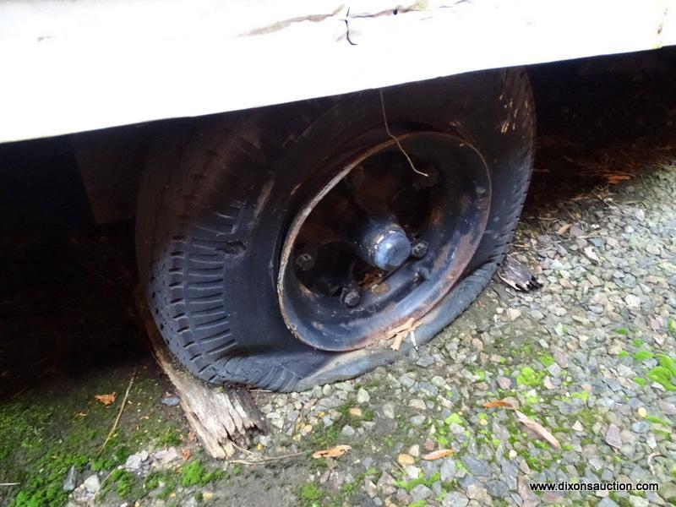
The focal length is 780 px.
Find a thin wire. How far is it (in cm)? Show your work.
Position in the image: (396, 139)
Edge pixels: (378, 90), (427, 177)
Apparent size = √((427 - 378)² + (177 - 90)²) = 100 px
Actual size ≈ 12.7 cm
Distance from the camera = focal length × actual size / apparent size = 780 × 12.7 / 100 = 99.1 cm
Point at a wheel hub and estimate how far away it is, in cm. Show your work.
Position in the image: (382, 240)
Edge pixels: (292, 331), (471, 147)
Apparent size = √((471 - 292)² + (331 - 147)²) = 257 px
Actual size ≈ 39.4 cm
Distance from the camera = focal length × actual size / apparent size = 780 × 39.4 / 257 = 119.6 cm
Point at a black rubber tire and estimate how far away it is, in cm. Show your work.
Position in the image: (254, 207)
Edge pixels: (149, 295), (531, 99)
Apparent size = √((531 - 149)² + (295 - 99)²) = 429 px
Actual size ≈ 56.8 cm
Distance from the camera = focal length × actual size / apparent size = 780 × 56.8 / 429 = 103.3 cm
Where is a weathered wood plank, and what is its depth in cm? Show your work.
Position in the image: (205, 400)
Edge pixels: (136, 295), (244, 445)
Apparent size = √((244 - 136)² + (445 - 295)²) = 185 px
Actual size ≈ 27.0 cm
Distance from the camera = focal length × actual size / apparent size = 780 × 27.0 / 185 = 113.8 cm
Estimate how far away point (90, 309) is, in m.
1.293
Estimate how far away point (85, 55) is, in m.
0.732
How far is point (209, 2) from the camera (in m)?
0.756
